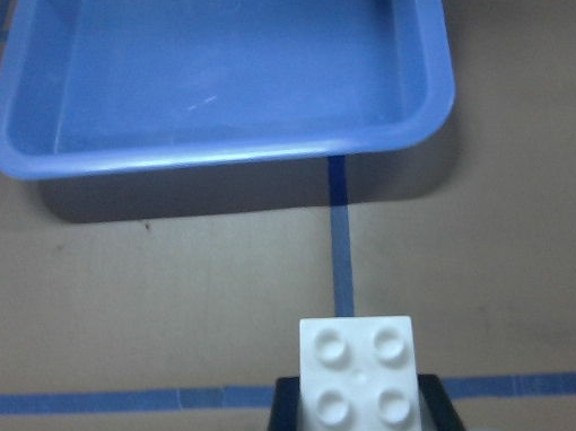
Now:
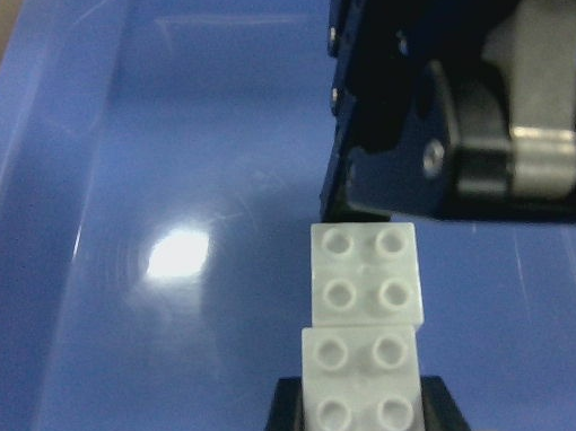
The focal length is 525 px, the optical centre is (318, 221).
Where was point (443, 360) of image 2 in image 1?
out of view
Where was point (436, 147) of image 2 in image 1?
out of view
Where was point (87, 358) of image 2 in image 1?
[96, 17]
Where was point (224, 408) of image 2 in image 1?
[155, 26]
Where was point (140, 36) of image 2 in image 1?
out of view
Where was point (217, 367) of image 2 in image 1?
[152, 13]
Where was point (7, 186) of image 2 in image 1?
out of view
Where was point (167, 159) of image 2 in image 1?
out of view
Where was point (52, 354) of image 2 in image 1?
[81, 17]
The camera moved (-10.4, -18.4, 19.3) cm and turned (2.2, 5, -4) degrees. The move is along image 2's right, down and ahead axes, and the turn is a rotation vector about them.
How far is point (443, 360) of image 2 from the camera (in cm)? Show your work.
Same point in image 1: out of view, so can't triangulate
Depth by eye ~ 16.4 cm
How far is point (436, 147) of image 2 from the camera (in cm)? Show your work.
Same point in image 1: out of view, so can't triangulate
Depth by eye ~ 7.0 cm
